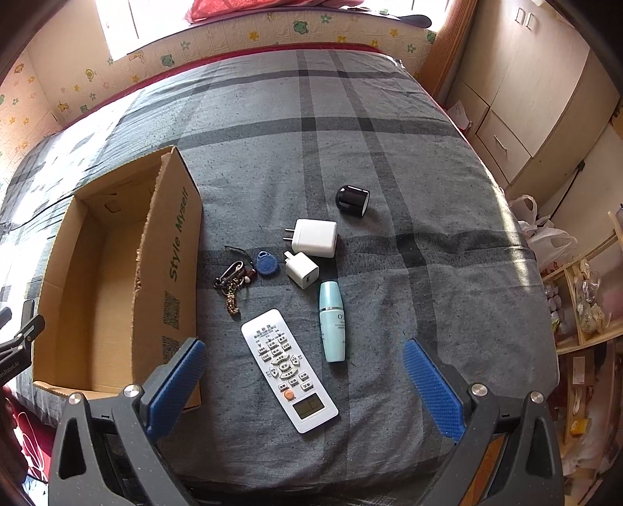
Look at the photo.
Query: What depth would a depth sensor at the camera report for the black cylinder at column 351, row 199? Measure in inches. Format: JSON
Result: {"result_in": 11.8}
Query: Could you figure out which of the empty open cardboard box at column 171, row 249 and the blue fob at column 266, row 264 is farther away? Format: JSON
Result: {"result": "blue fob"}
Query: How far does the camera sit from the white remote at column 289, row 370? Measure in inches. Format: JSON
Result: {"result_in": 9.1}
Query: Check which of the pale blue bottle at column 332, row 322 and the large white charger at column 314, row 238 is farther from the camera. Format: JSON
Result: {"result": "large white charger"}
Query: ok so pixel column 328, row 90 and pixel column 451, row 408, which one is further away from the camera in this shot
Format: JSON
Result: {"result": "pixel column 328, row 90"}
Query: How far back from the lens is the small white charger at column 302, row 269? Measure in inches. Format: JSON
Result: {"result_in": 10.5}
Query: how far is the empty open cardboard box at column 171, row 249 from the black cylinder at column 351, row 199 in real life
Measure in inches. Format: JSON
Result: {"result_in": 8.9}
